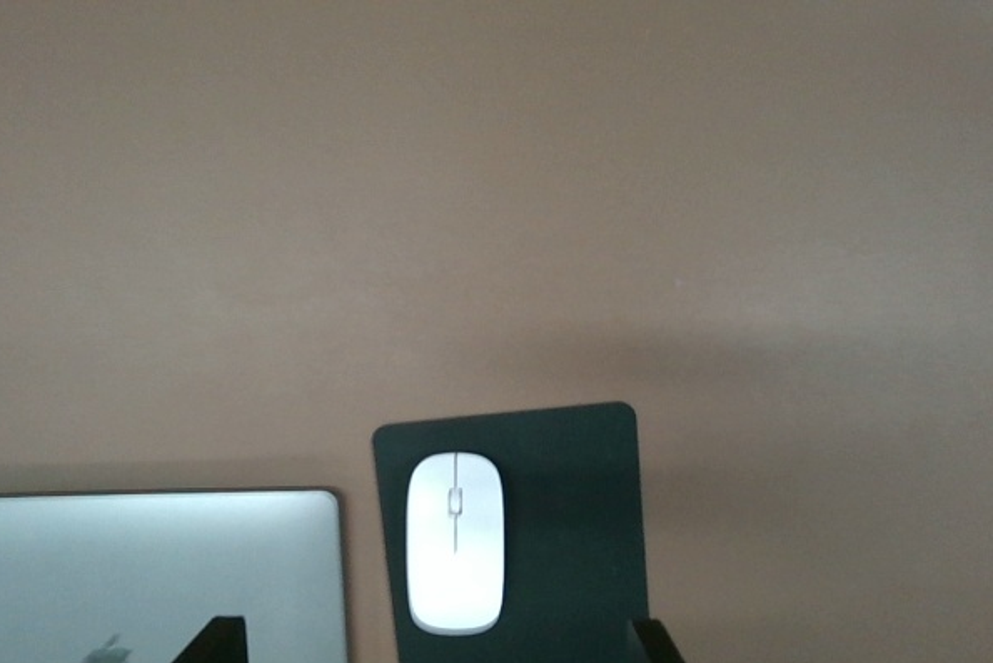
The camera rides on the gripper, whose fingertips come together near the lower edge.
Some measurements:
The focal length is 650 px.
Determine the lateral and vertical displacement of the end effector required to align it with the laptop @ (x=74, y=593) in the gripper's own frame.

left by 24.3 cm / down by 7.5 cm

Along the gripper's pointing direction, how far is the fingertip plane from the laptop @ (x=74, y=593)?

23.1 cm

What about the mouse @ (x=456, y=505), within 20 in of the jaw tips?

yes

